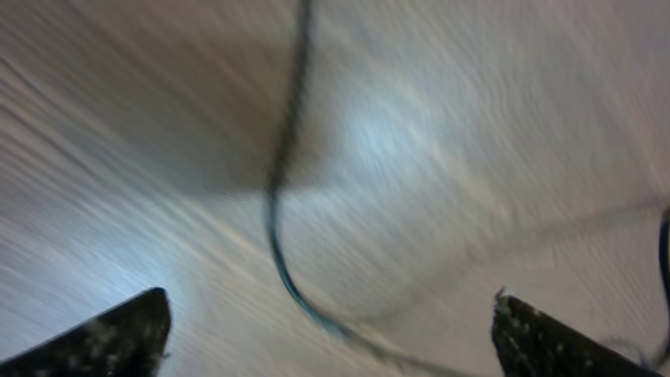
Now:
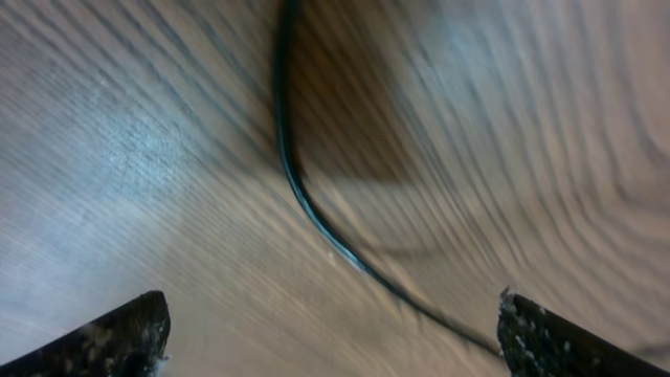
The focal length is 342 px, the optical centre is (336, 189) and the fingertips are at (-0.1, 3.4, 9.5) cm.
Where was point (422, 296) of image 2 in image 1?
[398, 349]
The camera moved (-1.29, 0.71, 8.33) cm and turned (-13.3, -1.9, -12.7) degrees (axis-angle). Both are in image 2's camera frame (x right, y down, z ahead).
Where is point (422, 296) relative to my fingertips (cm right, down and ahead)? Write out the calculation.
Same point in image 1: (398, 349)
Lens distortion: small
Corrected for the turn = (398, 349) rotated by (13.3, 1.9, 12.7) degrees = (379, 271)
Parallax in x = 379 - 422 = -43 px
Pixels from centre = 379 - 336 = 43 px
Depth = (focal length × move right - pixels from centre × move ahead) / parallax = (342 × (-1.29) - 43 × 8.33) / (-43) = (-441.18 - 358.19) / (-43) = -799.37 / (-43) = 18.6 cm
Right of the camera = (x - centre x) × depth / focal length = (422 - 336) × 18.6 / 342 = 4.7 cm
Down from the camera = (y - centre y) × depth / focal length = (296 - 189) × 18.6 / 342 = 5.8 cm
Offset = (right, down, depth) - fingertips = (4.7, 5.8, 18.6) - (-0.1, 3.4, 9.5) = (4.8, 2.4, 9.1) cm
If I closed now, would that point be between the fingertips? no
